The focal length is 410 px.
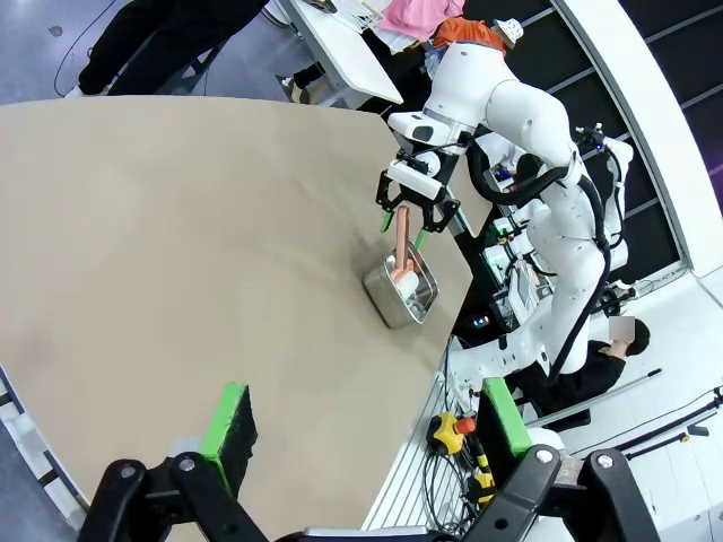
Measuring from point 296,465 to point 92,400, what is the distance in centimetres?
22.7

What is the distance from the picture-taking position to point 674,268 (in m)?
4.097

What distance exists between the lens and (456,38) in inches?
111.28

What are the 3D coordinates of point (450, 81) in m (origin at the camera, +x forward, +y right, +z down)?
(0.553, 0.134, -0.291)

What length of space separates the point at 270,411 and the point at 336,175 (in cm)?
49.8

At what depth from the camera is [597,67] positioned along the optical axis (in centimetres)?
367.7

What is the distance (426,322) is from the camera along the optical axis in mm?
827

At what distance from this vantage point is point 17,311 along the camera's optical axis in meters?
0.238

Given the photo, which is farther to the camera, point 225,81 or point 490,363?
point 225,81

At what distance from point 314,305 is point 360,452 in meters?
0.206

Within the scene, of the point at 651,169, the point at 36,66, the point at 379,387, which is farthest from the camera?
the point at 651,169

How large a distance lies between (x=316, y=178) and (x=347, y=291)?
217mm

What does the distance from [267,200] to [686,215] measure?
4.922 metres

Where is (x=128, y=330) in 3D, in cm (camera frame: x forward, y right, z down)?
(31.9, -20.4, 4.6)

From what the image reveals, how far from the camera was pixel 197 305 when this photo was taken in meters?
0.397

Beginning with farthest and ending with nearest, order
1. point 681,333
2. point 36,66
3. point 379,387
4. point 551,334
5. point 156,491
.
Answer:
point 681,333, point 36,66, point 551,334, point 379,387, point 156,491

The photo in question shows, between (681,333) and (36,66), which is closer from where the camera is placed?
(36,66)

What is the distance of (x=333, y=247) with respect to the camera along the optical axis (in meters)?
0.659

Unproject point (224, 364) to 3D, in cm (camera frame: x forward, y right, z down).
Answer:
(39.2, -13.7, 8.7)

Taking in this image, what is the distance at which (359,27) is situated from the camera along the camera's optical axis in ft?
5.433

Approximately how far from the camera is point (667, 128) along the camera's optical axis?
339.7cm

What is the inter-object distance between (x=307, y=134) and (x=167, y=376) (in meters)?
0.560

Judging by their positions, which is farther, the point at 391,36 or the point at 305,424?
the point at 391,36
